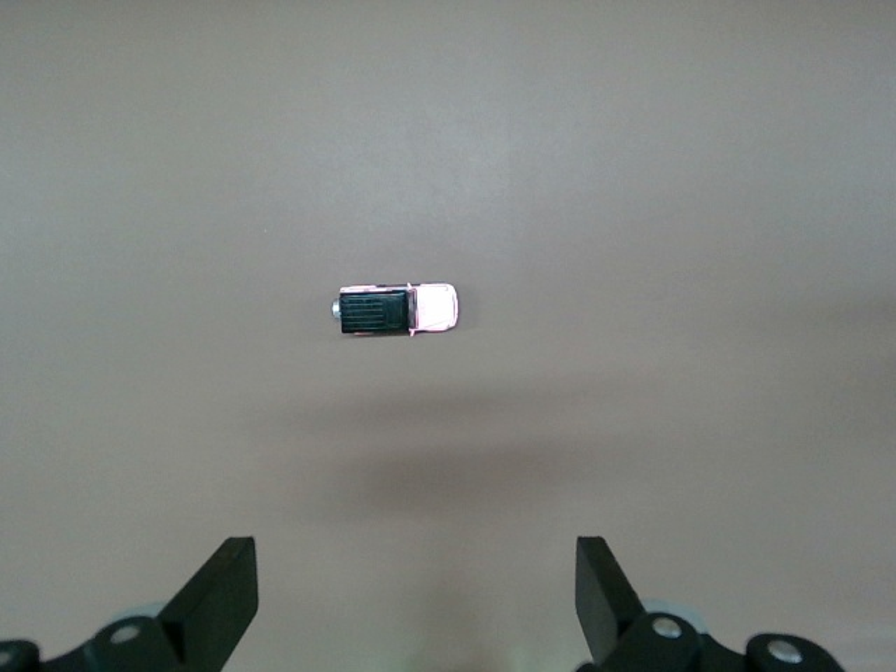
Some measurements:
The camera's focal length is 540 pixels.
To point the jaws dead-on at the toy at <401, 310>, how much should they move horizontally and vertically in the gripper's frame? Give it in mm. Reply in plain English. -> Go 44 millimeters left and 60 millimeters up.
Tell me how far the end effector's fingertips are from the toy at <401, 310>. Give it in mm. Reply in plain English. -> I'd put it at 417 millimeters.
